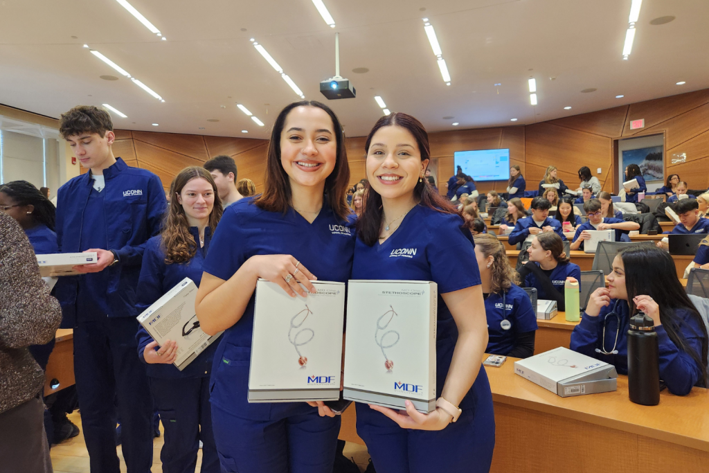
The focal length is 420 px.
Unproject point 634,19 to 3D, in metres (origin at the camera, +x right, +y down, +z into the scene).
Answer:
(3.94, -3.06, 5.89)

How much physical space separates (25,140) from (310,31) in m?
8.40

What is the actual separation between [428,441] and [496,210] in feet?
26.2

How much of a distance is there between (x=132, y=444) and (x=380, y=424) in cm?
145

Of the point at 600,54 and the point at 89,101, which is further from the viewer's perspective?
the point at 89,101

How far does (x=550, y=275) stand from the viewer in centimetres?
331

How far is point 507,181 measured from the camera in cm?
1312

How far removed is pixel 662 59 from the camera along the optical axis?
7535mm

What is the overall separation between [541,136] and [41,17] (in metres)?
11.9

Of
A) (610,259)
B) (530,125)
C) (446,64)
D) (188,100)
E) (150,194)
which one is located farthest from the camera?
(530,125)

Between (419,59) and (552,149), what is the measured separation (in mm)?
6917

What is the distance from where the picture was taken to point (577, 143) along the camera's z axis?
1175 centimetres

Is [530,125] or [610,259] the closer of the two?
[610,259]

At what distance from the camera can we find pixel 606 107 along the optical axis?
1095 centimetres

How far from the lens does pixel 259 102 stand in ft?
31.1

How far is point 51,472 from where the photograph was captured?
1.27 meters

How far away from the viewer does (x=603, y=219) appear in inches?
228

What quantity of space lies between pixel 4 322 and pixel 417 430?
1074 mm

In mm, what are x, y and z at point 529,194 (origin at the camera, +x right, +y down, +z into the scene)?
(4764, -1151, 11391)

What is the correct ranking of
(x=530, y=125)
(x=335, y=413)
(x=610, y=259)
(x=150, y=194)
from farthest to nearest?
(x=530, y=125) > (x=610, y=259) > (x=150, y=194) > (x=335, y=413)

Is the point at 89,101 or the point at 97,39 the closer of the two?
the point at 97,39

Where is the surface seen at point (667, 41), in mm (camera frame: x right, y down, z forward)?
(5031, -3131, 6727)

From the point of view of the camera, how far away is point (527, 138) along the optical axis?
41.9 ft
